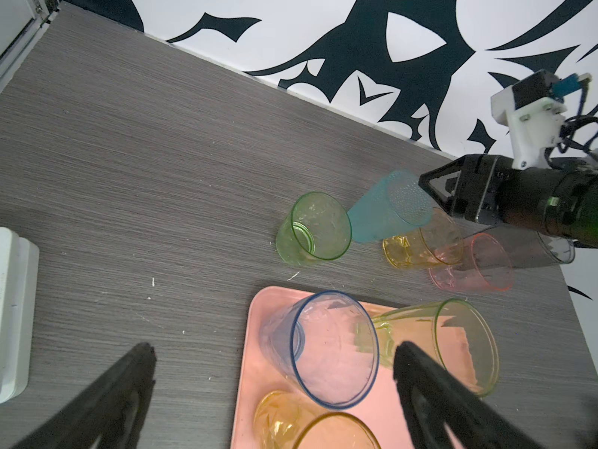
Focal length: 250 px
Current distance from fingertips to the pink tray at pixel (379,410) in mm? It measures 349 millimeters.
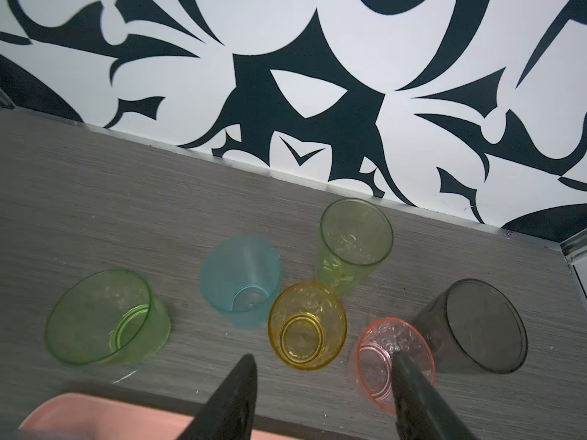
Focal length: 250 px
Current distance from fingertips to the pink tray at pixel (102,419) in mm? It measures 324 millimeters.
